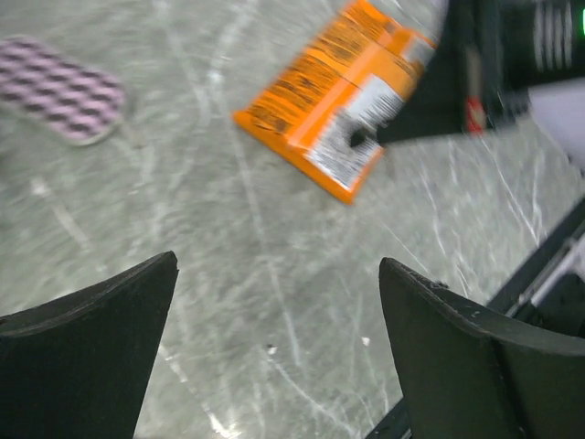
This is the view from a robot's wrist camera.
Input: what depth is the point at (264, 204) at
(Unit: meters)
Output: The depth is 0.417 meters.
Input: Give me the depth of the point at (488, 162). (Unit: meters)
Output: The depth is 0.503 meters.
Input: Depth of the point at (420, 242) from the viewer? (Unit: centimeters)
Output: The camera is 44.8 centimeters from the point at (420, 242).
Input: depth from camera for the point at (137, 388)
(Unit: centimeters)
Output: Its depth is about 11.4 centimeters.
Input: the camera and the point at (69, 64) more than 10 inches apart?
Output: yes
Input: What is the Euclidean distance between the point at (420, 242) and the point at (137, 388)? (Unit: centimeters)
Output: The distance is about 39.7 centimeters.
